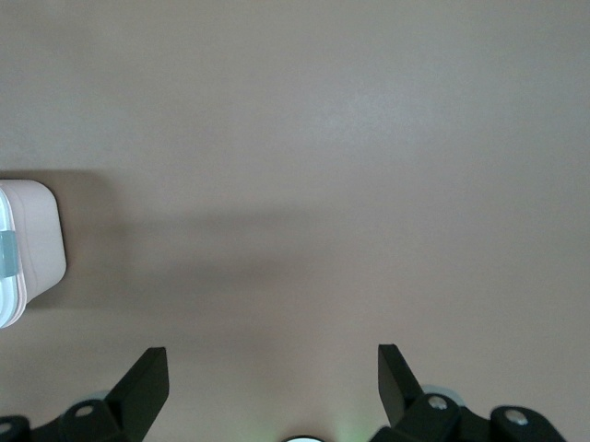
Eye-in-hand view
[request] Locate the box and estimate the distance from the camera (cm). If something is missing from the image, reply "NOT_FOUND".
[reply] (28, 249), 54.1 cm
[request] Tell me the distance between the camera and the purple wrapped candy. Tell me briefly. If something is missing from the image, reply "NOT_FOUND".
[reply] NOT_FOUND
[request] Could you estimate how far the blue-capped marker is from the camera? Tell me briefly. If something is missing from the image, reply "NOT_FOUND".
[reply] NOT_FOUND
